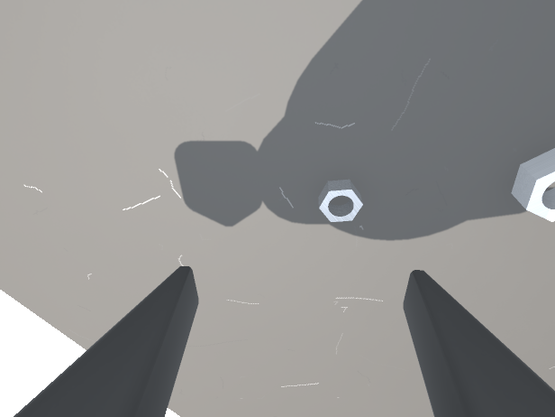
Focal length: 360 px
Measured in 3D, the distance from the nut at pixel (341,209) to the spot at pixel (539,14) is 3.0 inches.
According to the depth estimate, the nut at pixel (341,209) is 5.0 inches from the camera.
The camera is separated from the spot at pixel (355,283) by 6.0 inches.
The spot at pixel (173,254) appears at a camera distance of 5.8 inches.
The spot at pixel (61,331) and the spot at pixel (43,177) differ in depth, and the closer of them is the spot at pixel (43,177).
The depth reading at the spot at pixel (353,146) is 4.6 inches.
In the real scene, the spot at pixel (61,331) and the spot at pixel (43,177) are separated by 3.6 inches, point to point.
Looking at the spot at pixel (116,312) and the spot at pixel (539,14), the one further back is the spot at pixel (116,312).
